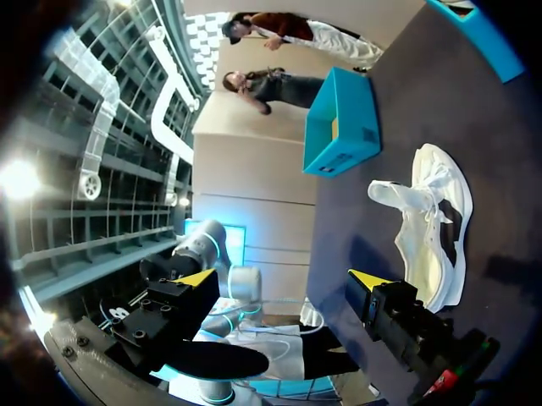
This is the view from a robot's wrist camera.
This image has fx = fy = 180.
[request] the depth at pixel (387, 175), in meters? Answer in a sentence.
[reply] The range from the camera to pixel (387, 175) is 0.41 meters.
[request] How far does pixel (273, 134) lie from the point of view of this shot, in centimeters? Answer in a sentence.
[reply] The estimated depth of pixel (273, 134) from the camera is 169 centimeters.
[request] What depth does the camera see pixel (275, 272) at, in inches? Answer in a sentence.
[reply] Measured from the camera, pixel (275, 272) is 76 inches away.
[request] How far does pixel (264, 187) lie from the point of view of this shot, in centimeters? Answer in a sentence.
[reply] Measured from the camera, pixel (264, 187) is 194 centimeters away.
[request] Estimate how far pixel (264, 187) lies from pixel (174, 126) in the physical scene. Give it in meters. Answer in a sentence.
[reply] Measured in 3D, the distance from pixel (174, 126) to pixel (264, 187) is 4.96 meters.
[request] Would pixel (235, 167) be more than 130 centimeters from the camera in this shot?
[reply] Yep
